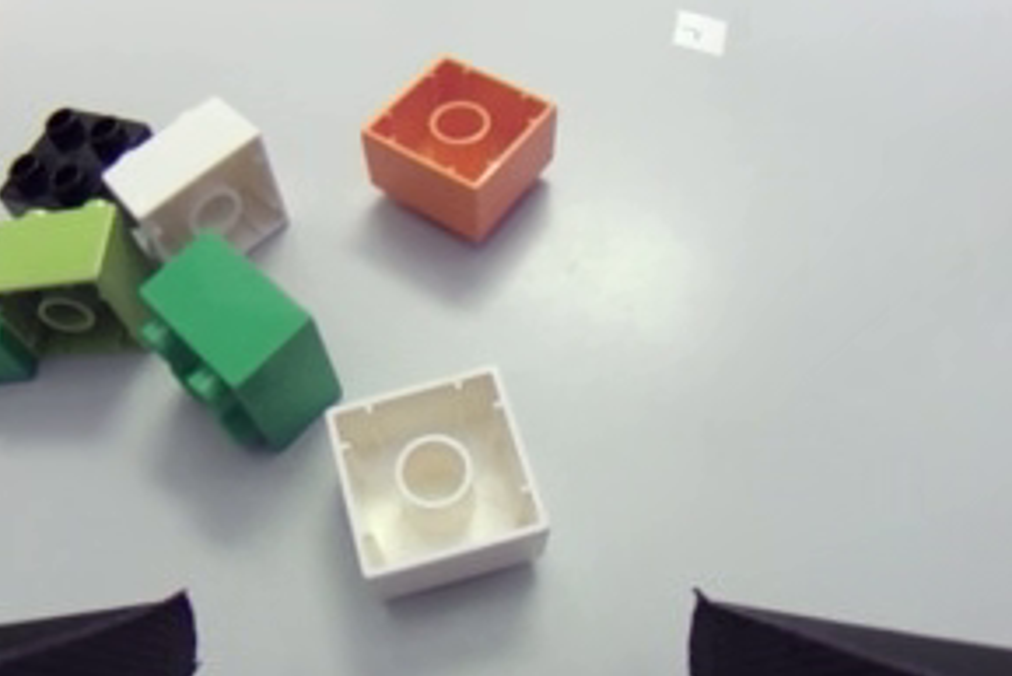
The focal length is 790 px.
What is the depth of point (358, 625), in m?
0.146
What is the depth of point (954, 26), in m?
0.211
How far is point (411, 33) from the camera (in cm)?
21.2
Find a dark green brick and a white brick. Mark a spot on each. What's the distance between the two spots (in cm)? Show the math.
Dark green brick: pixel (239, 341), depth ~ 13.6 cm
White brick: pixel (428, 481), depth ~ 14.3 cm
Gap in the image plane ~ 4.1 cm
Depth gap = 14.3 - 13.6 = 0.7 cm
Distance = sqrt(gap in the image plane**2 + depth gap**2) = sqrt(4.1**2 + 0.7**2) = 4.2 cm
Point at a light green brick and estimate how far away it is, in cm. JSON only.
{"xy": [19, 299], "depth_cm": 15.8}
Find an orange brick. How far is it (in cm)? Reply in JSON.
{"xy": [456, 141], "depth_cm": 16.4}
